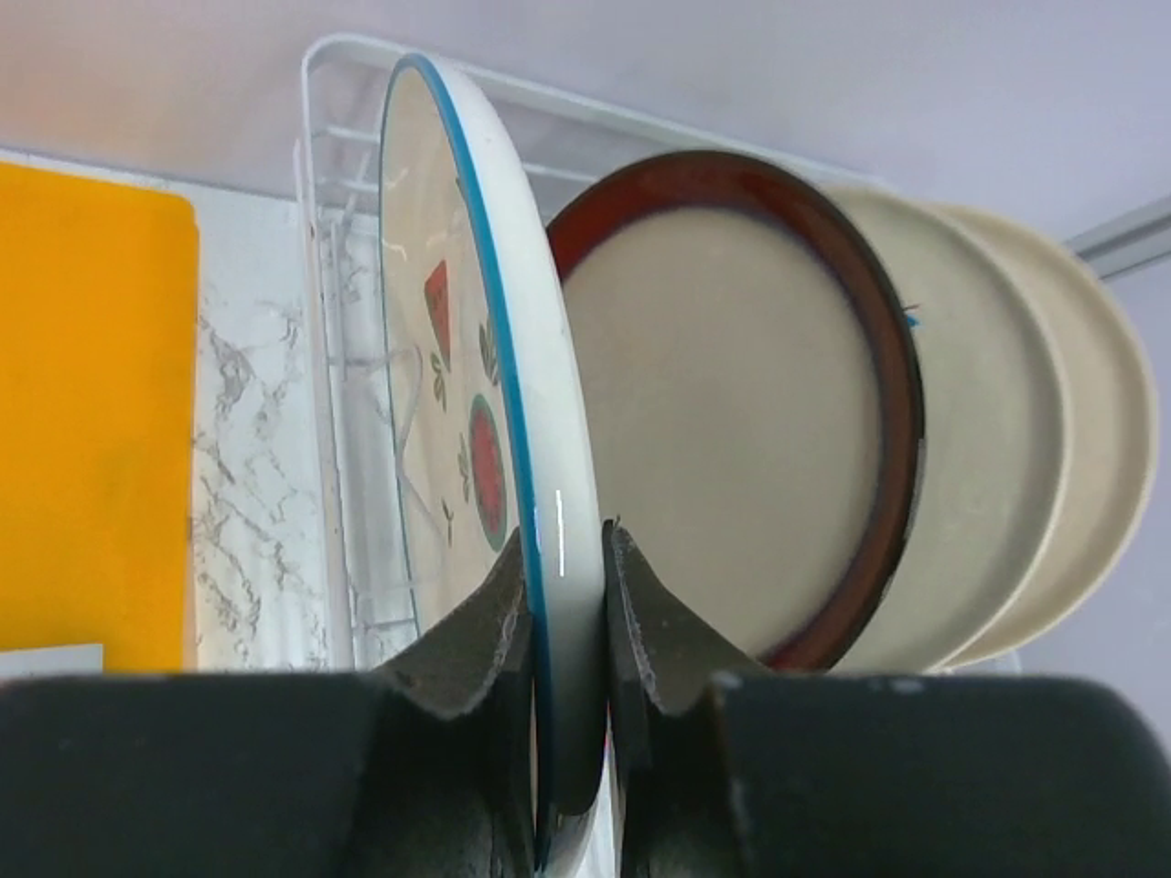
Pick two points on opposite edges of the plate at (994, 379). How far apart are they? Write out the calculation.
Real size ≈ 15.3 cm
Edges: (949, 222), (955, 652)
Size in pixels = √((955 − 949)² + (652 − 222)²) = 430 px
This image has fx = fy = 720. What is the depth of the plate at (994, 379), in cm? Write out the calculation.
Depth = focal length × real size ÷ size in pixels = 720 × 15.3 ÷ 430 = 25.6 cm
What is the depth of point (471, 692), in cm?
6.9
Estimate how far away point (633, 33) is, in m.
0.257
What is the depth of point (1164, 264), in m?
0.445
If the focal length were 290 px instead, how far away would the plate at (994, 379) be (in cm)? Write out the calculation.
Depth = focal length × real size ÷ size in pixels = 290 × 15.3 ÷ 430 = 10.3 cm
